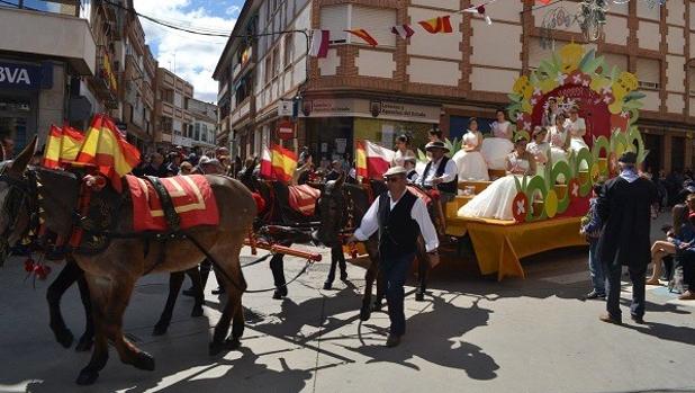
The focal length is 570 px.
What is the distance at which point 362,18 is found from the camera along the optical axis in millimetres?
20250

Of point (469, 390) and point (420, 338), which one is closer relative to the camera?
point (469, 390)

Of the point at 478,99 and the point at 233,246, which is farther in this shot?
the point at 478,99

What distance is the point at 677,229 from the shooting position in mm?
8164

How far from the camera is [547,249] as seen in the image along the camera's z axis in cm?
1000

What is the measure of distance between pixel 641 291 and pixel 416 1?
53.7 ft

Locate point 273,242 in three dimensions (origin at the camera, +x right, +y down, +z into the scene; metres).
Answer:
(-0.93, 0.58, 7.23)

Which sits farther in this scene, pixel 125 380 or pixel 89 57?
pixel 89 57

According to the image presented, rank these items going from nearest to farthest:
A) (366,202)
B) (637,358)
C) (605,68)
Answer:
(637,358)
(366,202)
(605,68)

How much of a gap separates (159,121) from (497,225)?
63.5m

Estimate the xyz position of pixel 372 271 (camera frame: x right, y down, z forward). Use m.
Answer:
(0.30, 0.88, 6.70)

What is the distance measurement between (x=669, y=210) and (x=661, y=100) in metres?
5.98

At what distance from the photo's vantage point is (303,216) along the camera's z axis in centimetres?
779

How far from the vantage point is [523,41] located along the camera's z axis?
22484mm

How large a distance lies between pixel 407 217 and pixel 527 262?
19.2 feet

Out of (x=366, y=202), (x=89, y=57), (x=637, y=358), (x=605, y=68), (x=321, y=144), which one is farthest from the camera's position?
(x=321, y=144)

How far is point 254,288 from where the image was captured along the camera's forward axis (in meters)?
8.44

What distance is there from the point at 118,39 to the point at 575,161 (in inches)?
1183

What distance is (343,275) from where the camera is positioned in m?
9.09

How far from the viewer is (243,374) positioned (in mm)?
4867

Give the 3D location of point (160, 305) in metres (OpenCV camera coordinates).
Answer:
(-2.37, 1.38, 7.26)

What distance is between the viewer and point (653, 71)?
1009 inches

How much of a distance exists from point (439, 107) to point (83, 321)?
16832 millimetres
